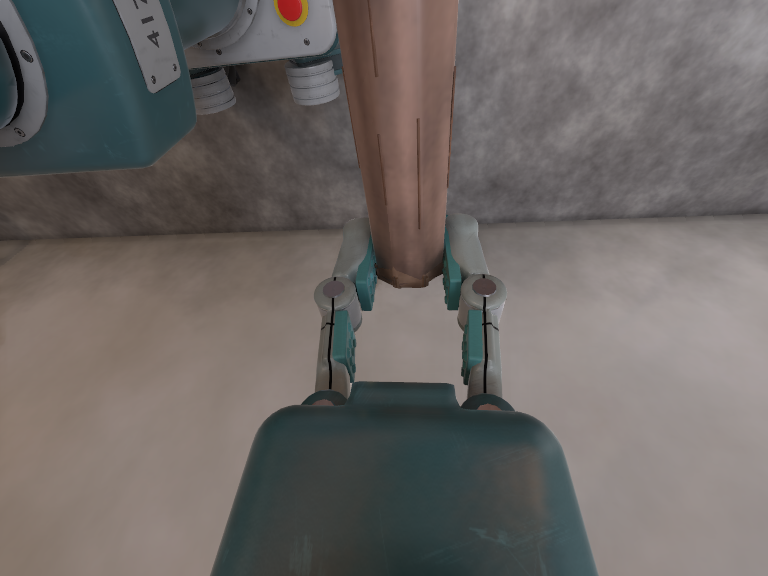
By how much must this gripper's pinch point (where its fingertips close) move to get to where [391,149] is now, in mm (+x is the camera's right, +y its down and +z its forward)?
(-8, -20, -40)

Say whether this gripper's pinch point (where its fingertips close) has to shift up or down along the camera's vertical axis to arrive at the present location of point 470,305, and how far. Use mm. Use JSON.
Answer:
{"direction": "down", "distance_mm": 19}

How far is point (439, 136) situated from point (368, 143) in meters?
0.018

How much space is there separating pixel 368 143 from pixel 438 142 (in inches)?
0.69

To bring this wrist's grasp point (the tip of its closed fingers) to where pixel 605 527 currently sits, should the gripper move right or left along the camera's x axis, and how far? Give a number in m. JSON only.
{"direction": "right", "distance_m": 0.406}

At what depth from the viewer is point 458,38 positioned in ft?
2.722

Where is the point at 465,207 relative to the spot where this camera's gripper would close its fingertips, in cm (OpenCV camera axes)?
(29.2, -28.4, 107.9)

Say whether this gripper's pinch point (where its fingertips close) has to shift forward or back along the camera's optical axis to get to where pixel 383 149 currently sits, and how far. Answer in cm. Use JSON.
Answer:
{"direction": "back", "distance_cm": 4.0}

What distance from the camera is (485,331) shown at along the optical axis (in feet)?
0.275

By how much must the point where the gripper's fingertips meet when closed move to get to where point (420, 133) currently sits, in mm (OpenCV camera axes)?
(-1, -22, -43)

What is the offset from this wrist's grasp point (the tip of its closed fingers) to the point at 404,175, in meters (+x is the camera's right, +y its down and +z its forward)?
(-0.004, -0.015, -0.036)

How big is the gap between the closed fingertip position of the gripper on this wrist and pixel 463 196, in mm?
1127

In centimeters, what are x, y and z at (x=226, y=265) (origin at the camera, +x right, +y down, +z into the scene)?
(-59.7, -8.5, 123.0)

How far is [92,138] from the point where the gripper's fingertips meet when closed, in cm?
24.1

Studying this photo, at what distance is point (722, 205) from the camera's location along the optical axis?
1.118 metres

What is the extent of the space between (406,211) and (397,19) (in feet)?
0.137

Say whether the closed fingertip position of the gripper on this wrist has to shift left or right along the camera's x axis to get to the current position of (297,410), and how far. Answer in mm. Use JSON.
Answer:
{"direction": "left", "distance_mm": 26}

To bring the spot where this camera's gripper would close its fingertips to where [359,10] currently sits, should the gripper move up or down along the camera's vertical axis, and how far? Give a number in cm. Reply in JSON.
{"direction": "up", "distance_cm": 3.9}

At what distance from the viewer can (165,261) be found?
1.284m

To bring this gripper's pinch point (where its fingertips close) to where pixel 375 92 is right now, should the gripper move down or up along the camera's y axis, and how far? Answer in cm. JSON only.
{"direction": "up", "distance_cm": 2.9}
